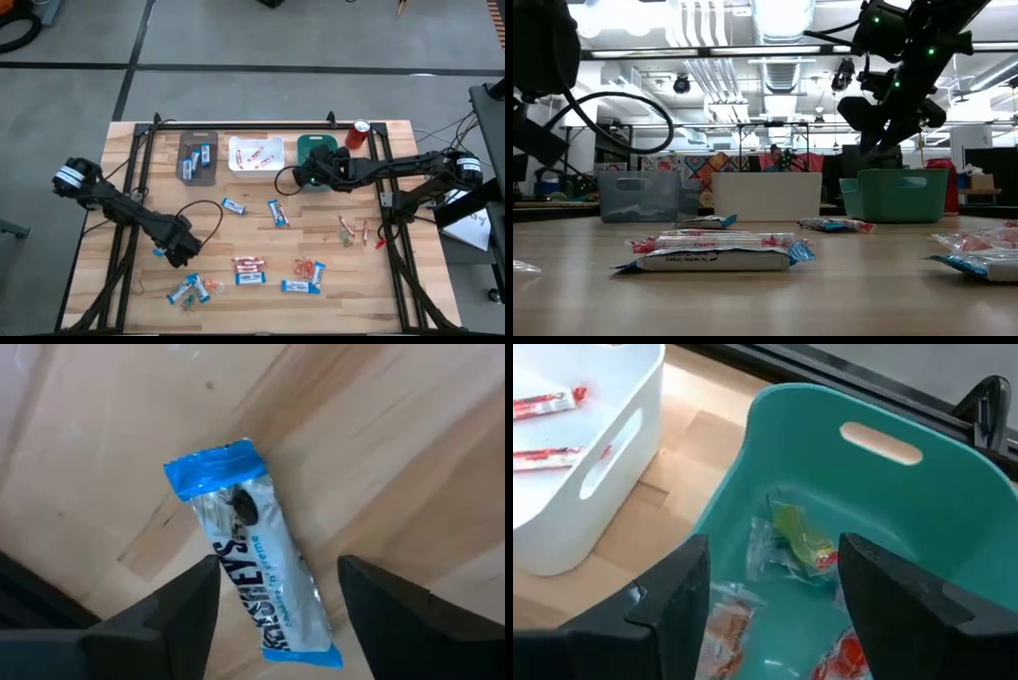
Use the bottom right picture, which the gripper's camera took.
**Question:** How far left or right of the fingertips is the teal bin at (889, 503)?
**Answer:** With respect to the gripper tips, the lateral displacement of the teal bin at (889, 503) is 0.077 meters to the right.

**Question:** If the gripper moves 0.057 meters in the direction it points, is it still short of the teal bin at (889, 503), or not?
**Answer:** yes

